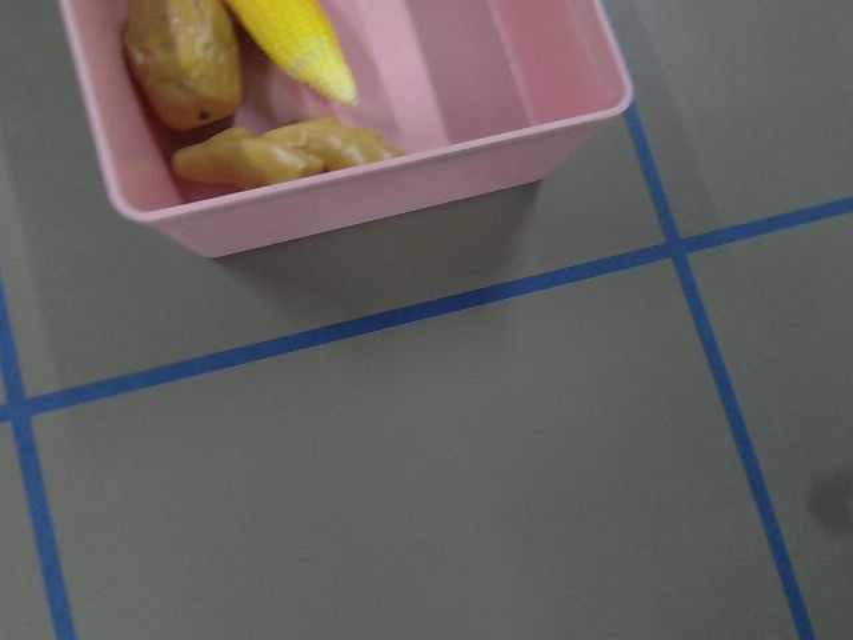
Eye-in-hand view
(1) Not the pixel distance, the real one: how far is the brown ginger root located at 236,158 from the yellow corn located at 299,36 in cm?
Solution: 7.7 centimetres.
